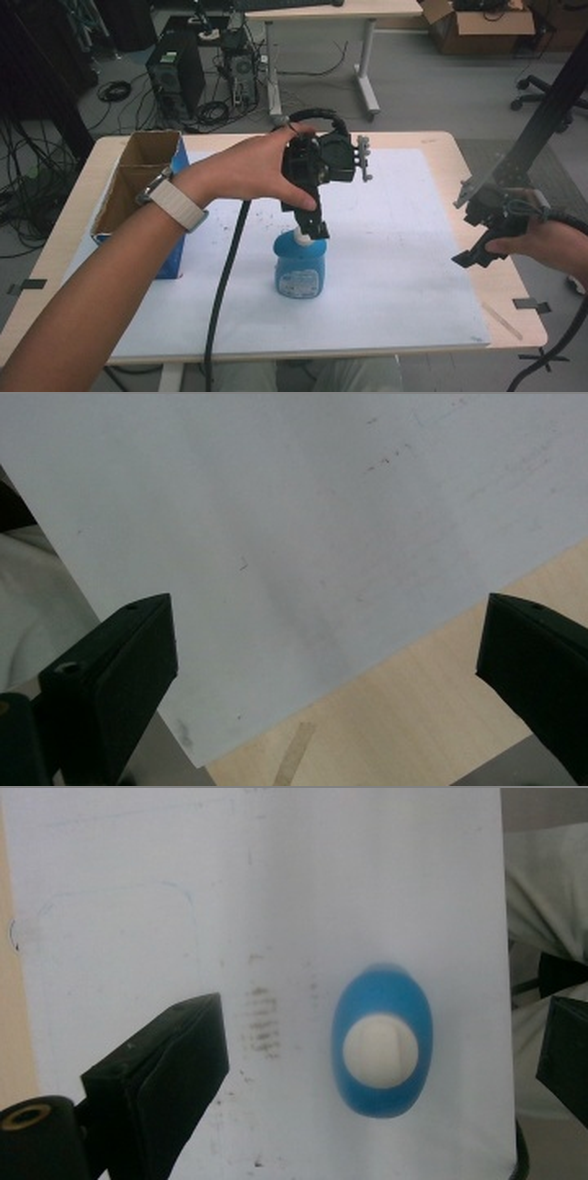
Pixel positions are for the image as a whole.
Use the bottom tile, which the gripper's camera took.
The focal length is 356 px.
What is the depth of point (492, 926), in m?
0.324
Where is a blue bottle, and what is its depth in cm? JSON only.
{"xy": [381, 1037], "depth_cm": 14.8}
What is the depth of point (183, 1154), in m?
0.374
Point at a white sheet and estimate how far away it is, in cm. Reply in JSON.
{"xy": [270, 895], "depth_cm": 34.4}
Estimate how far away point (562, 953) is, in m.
0.504
